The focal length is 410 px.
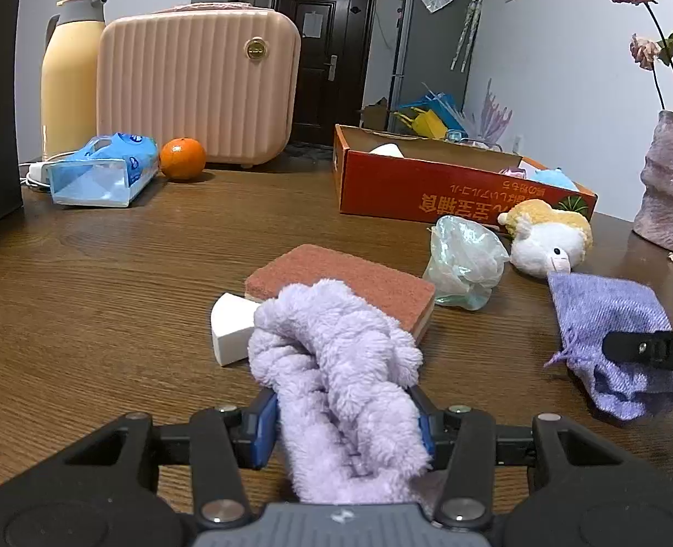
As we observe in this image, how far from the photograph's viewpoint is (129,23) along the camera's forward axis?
461 millimetres

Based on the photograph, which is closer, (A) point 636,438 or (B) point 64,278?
(A) point 636,438

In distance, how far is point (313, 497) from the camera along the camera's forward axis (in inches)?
3.98

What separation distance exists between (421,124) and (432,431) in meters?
2.814

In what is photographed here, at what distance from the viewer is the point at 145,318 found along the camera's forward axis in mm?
240

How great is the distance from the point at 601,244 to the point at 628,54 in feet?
3.053

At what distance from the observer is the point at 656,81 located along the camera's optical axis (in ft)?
1.686

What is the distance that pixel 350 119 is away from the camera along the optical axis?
4.686 meters

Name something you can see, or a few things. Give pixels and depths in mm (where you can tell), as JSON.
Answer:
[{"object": "red cardboard box", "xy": [435, 187], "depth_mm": 434}, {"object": "crumpled clear plastic bag", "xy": [462, 261]}, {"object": "pink case", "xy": [199, 88], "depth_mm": 514}, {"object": "worktop", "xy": [72, 297], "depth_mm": 246}, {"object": "fluffy lilac cloth", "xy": [341, 363], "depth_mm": 119}, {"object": "white-and-yellow plush toy", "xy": [550, 239], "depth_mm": 344}]

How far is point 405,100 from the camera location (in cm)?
287.6

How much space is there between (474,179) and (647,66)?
506 mm

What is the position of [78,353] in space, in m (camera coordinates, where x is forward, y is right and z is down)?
(0.199, -0.149, 0.044)

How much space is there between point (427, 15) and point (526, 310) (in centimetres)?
303.3

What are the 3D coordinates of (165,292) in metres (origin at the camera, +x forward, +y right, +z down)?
(0.268, -0.119, 0.013)

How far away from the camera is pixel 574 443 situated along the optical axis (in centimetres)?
8.0

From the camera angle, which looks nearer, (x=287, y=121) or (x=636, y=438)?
(x=636, y=438)

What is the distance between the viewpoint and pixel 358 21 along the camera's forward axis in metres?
4.109

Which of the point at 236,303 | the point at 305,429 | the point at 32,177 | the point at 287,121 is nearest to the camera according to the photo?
the point at 305,429
